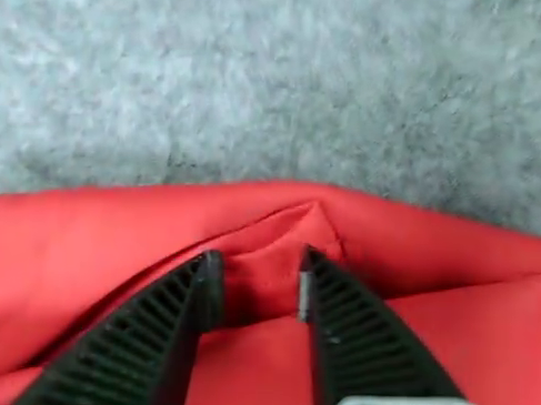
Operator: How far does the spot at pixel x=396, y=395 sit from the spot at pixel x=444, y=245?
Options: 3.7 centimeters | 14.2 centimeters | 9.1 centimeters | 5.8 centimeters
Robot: 5.8 centimeters
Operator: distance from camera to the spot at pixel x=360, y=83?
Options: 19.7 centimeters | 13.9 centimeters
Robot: 13.9 centimeters
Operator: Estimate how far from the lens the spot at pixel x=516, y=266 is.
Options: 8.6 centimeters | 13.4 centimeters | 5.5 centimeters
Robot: 13.4 centimeters
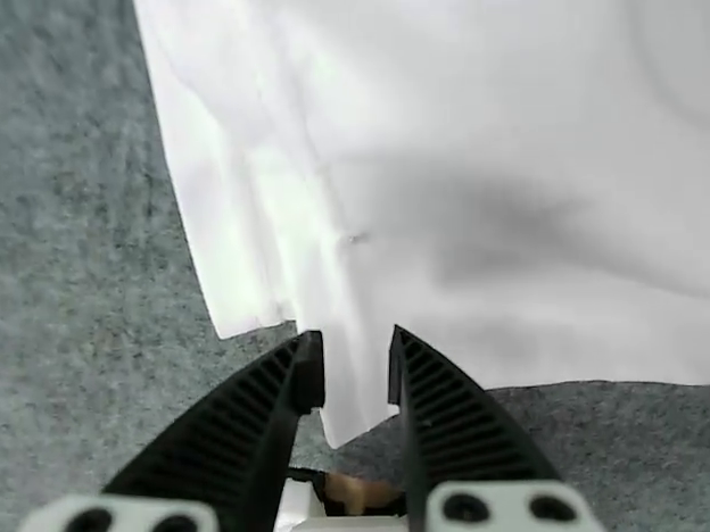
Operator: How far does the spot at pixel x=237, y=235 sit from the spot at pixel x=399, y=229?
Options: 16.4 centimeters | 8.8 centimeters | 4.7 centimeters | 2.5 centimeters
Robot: 4.7 centimeters
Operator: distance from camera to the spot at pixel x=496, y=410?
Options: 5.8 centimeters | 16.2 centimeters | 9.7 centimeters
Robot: 9.7 centimeters
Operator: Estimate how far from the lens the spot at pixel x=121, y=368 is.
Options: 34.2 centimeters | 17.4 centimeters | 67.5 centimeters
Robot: 17.4 centimeters
